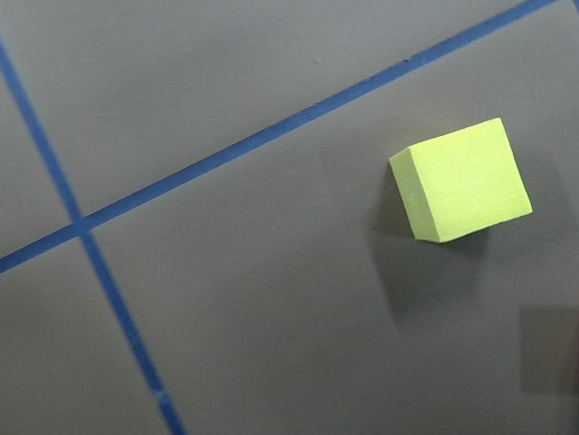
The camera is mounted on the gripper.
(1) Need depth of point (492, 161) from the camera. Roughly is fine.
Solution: 0.32 m from the camera.
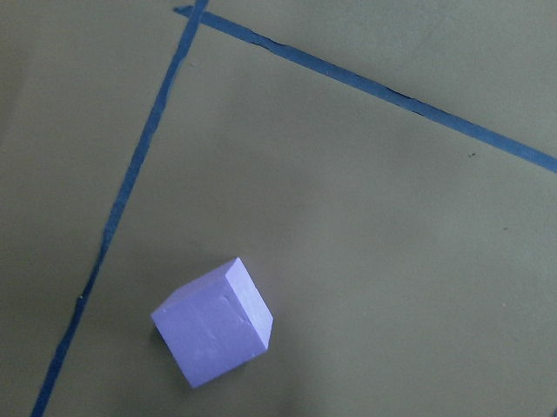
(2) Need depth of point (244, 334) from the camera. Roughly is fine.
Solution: 0.27 m from the camera.
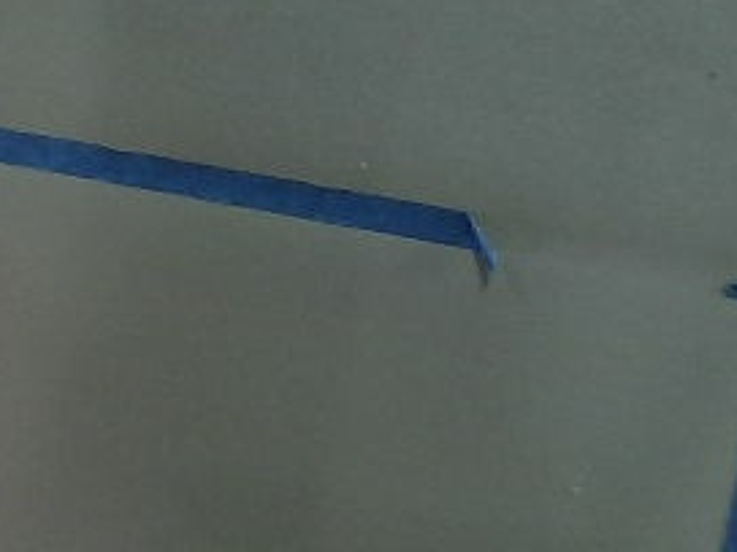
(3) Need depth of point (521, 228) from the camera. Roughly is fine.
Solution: 0.34 m from the camera.
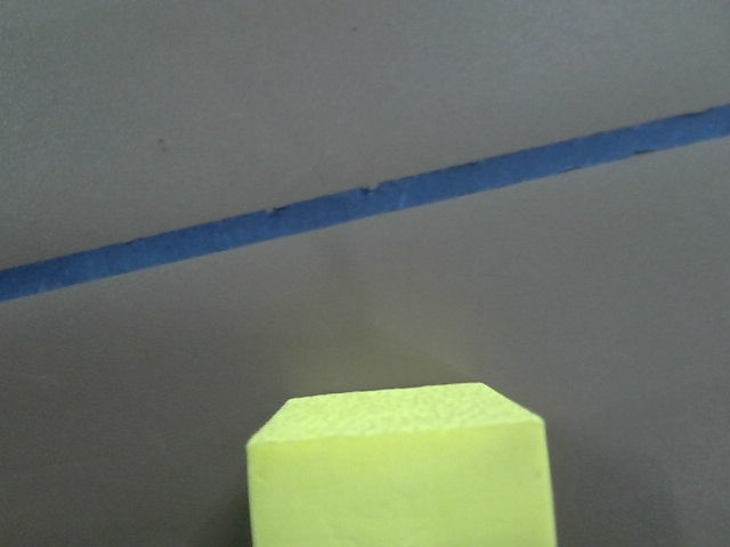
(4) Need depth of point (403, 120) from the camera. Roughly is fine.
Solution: 0.17 m from the camera.
